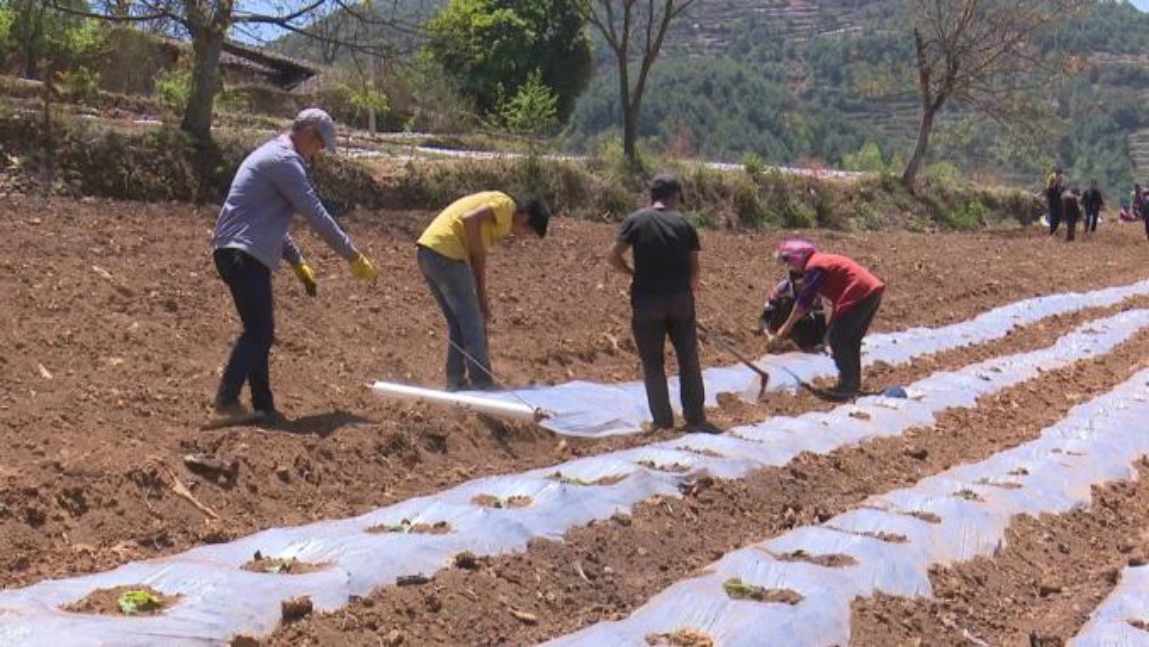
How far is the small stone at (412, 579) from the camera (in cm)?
410.2
